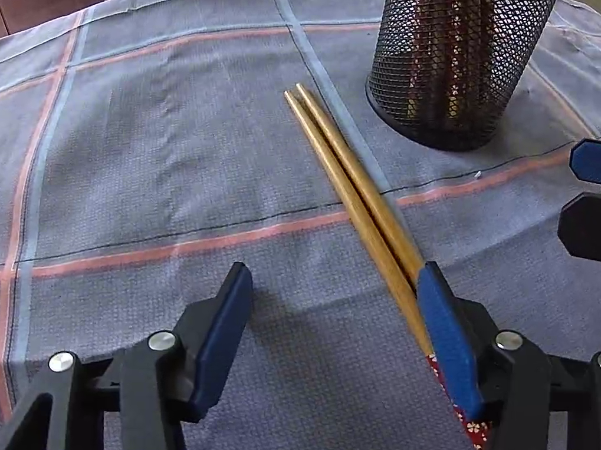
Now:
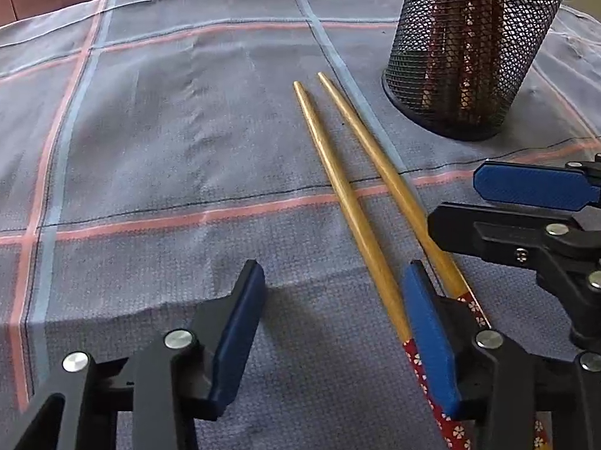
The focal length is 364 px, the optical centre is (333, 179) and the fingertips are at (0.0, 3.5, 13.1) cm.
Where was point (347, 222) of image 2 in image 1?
[325, 249]
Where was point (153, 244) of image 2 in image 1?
[125, 279]
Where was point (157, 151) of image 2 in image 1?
[128, 177]
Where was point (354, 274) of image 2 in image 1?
[332, 308]
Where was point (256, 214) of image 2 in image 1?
[228, 245]
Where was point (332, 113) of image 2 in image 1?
[311, 127]
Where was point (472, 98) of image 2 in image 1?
[460, 106]
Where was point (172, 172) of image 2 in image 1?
[143, 200]
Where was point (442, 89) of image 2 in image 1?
[427, 97]
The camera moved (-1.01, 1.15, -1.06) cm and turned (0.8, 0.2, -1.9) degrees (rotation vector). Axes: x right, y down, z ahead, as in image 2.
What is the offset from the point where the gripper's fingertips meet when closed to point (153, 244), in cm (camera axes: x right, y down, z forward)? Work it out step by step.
In image 1: (125, 279)
Lens distortion: too large to triangulate
Depth ~ 12.6 cm
Right of the camera ~ -6.9 cm
Down from the camera ~ 2.5 cm
From the fingertips = (right, down, depth) - fingertips = (-6.9, 2.5, 12.6) - (0.0, 3.5, 13.1) = (-6.9, -1.0, -0.5) cm
Between the fingers? no
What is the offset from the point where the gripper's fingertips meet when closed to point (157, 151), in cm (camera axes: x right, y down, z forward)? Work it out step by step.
In image 1: (128, 177)
Lens distortion: too large to triangulate
Depth ~ 15.4 cm
Right of the camera ~ -8.1 cm
Down from the camera ~ -1.3 cm
From the fingertips = (right, down, depth) - fingertips = (-8.1, -1.3, 15.4) - (0.0, 3.5, 13.1) = (-8.1, -4.8, 2.3) cm
Between the fingers? no
